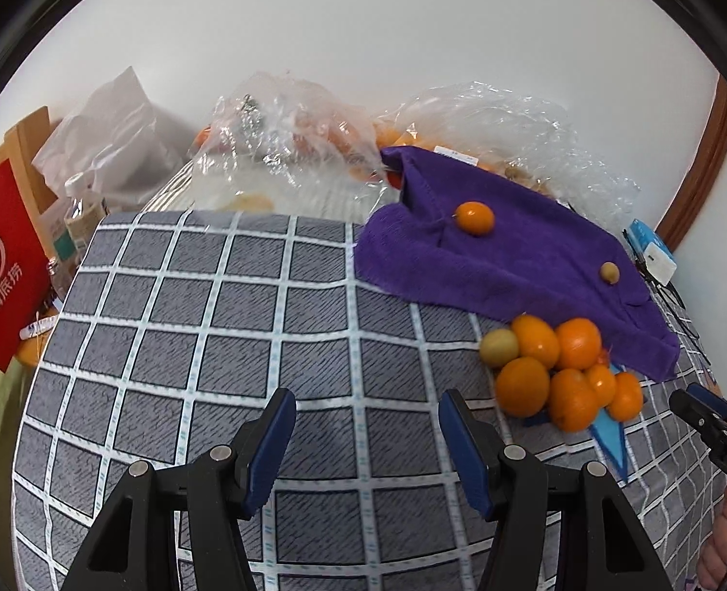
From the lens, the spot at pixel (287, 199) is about 23.7 centimetres away.
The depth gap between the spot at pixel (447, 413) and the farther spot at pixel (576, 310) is 7.2 centimetres.
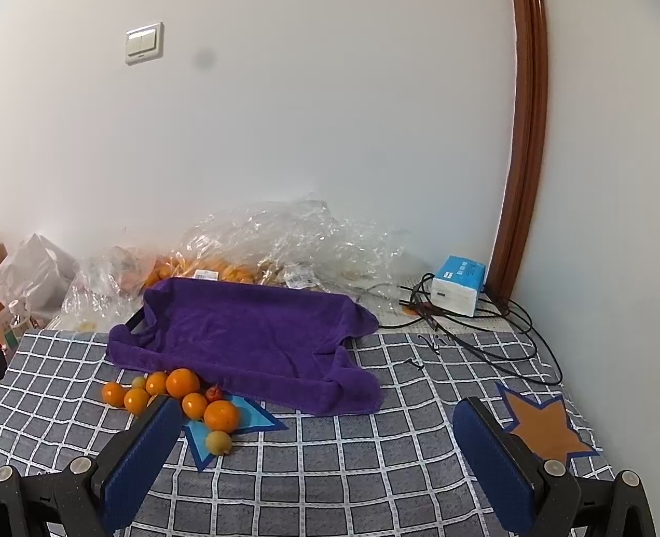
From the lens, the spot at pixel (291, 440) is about 30.5 centimetres away.
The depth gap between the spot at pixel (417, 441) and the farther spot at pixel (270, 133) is 27.0 centimetres.
